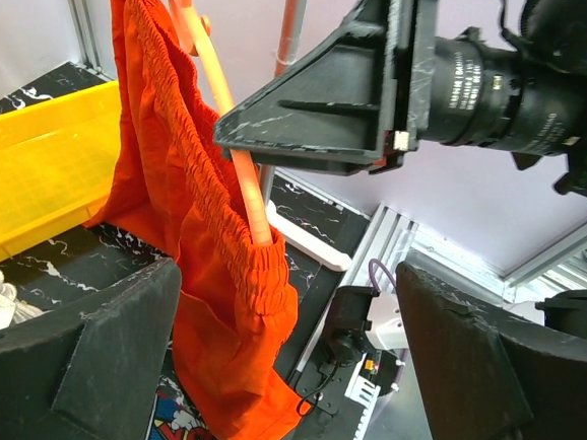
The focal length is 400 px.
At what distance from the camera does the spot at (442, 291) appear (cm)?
~11.1 cm
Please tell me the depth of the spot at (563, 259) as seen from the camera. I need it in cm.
~67.9 cm
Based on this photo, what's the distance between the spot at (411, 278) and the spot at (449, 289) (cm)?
~2.0 cm
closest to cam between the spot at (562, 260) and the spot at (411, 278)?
the spot at (411, 278)
